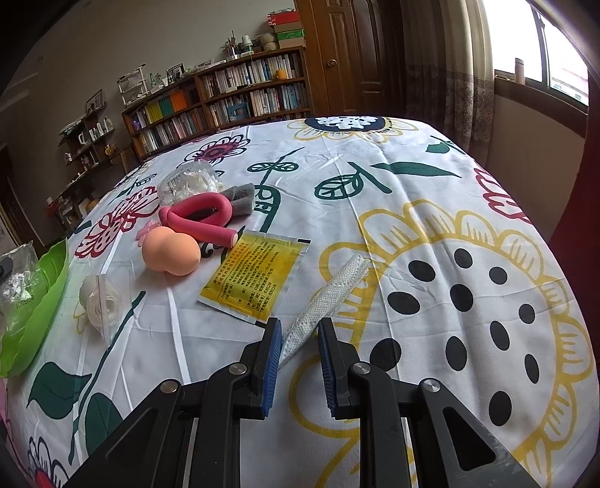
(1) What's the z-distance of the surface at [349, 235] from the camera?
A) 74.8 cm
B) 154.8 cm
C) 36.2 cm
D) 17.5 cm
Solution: D
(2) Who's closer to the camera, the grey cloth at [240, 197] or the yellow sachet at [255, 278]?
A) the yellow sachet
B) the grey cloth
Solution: A
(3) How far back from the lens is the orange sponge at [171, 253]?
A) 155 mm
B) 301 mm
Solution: A
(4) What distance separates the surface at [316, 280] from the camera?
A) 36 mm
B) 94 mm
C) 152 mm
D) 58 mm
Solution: C
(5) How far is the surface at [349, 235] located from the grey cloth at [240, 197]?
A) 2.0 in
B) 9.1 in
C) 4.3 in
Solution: C
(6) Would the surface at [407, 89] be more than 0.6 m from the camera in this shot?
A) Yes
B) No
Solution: A
